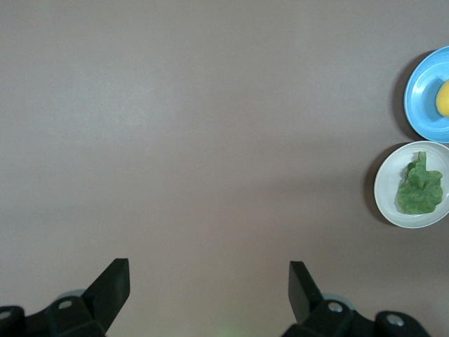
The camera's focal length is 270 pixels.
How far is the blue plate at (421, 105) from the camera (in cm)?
55.6
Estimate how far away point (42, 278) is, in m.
0.64
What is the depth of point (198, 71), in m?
0.57
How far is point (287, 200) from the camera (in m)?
0.62
